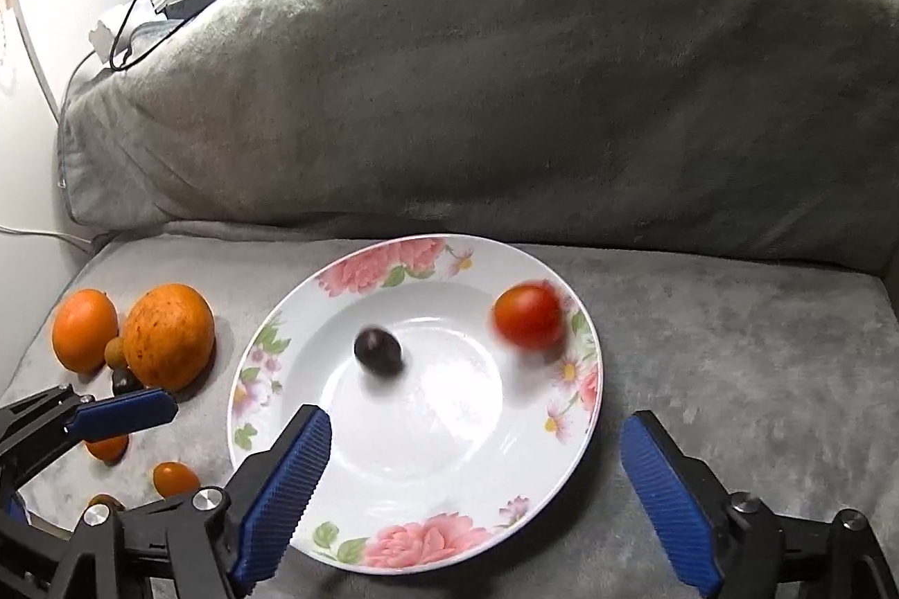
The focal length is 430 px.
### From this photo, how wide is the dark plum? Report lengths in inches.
1.2 inches.

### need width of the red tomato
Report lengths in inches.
1.2 inches.

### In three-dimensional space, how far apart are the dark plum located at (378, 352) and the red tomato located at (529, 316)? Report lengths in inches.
3.1 inches.

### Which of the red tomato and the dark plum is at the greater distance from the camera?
The dark plum.

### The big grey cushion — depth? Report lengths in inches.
7.9 inches.

